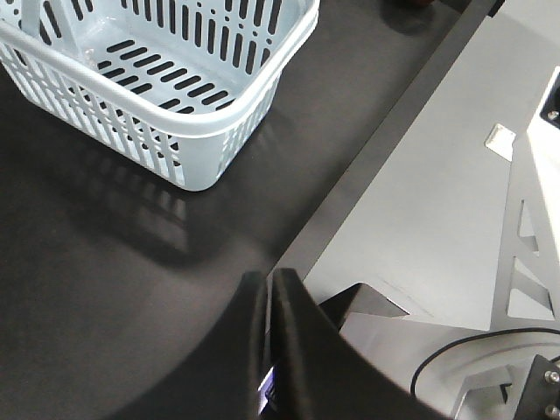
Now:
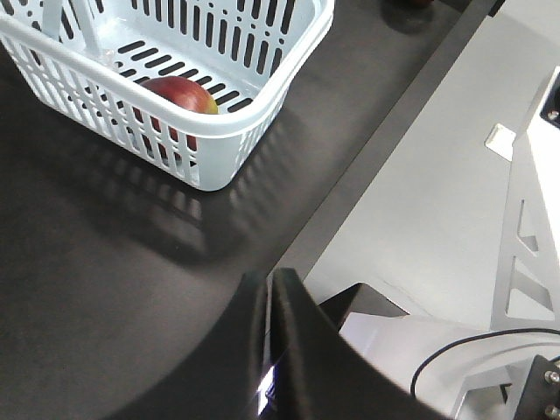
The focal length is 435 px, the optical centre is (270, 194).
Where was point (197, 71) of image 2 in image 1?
[186, 70]
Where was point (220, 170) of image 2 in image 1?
[204, 170]
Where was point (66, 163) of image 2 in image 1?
[53, 163]
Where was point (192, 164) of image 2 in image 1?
[175, 163]
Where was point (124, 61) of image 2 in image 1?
[113, 60]
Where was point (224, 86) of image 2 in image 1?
[213, 85]
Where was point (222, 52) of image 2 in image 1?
[211, 52]
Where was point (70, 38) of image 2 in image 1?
[58, 36]
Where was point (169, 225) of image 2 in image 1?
[155, 225]
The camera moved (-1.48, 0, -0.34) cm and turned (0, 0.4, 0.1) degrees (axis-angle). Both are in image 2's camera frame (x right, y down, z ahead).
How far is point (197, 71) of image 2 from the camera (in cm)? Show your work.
In image 1: (186, 70)
Lens distortion: small
With the camera's turn undone = (186, 70) rotated by (0, -0.4, -0.1) degrees = (183, 70)
Disparity in x = 183 - 197 = -14 px
Pixels from centre = 183 - 270 = -87 px
Depth = (focal length * move right - pixels from centre * move ahead) / disparity = (435 * (-1.48) - (-87) * (-0.34)) / (-14) = (-643.8 - 29.58) / (-14) = -673.38 / (-14) = 48.1 cm
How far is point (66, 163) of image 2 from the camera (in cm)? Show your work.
In image 1: (53, 163)
Lens distortion: small
With the camera's turn undone = (53, 163) rotated by (0, -0.4, -0.1) degrees = (49, 163)
Disparity in x = 49 - 66 = -17 px
Pixels from centre = 49 - 270 = -221 px
Depth = (focal length * move right - pixels from centre * move ahead) / disparity = (435 * (-1.48) - (-221) * (-0.34)) / (-17) = (-643.8 - 75.14) / (-17) = -718.94 / (-17) = 42.3 cm
